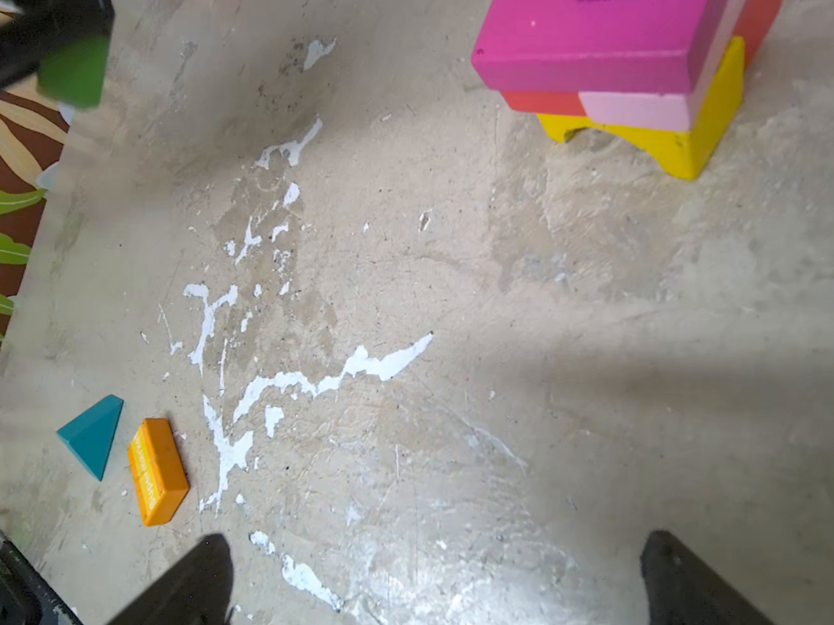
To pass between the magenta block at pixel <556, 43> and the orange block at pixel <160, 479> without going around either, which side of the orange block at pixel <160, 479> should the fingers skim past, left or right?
Right.
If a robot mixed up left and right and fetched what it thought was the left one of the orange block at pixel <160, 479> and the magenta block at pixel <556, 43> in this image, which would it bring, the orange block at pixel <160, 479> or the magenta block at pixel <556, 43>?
The magenta block.
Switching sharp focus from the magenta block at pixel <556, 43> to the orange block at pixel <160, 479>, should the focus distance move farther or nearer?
Farther.
